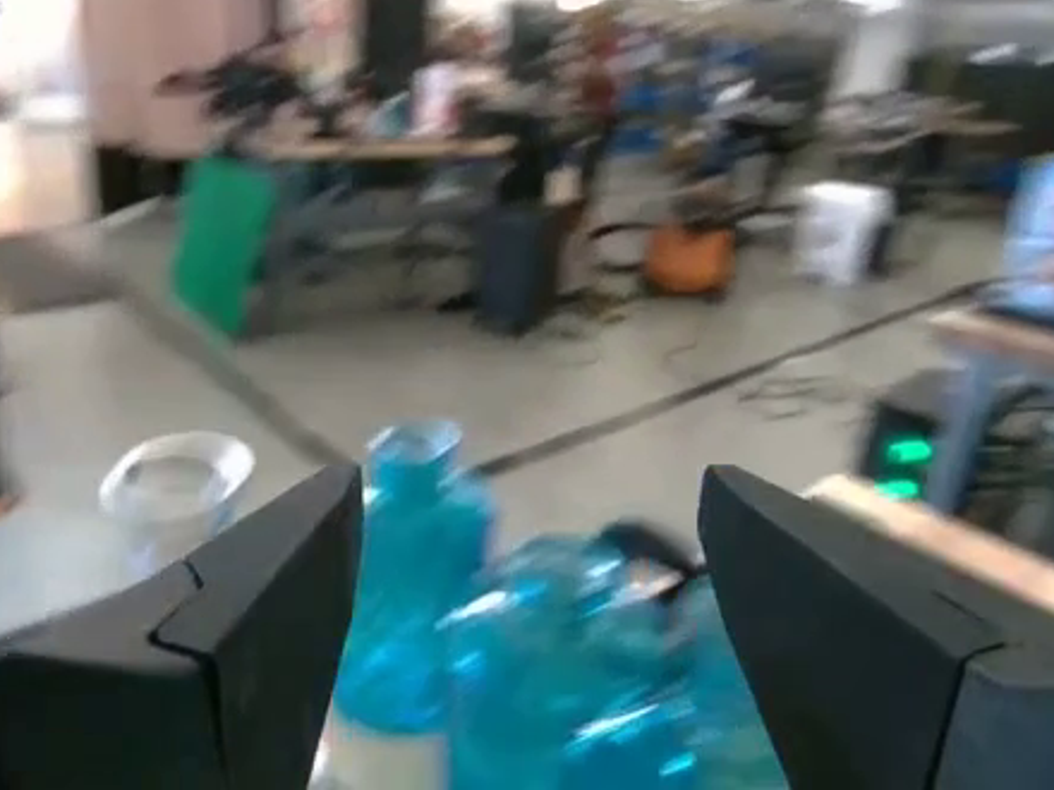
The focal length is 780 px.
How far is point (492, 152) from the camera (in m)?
3.938
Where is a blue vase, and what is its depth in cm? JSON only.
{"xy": [427, 506], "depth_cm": 27.0}
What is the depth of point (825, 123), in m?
5.354
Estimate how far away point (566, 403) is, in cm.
312.7
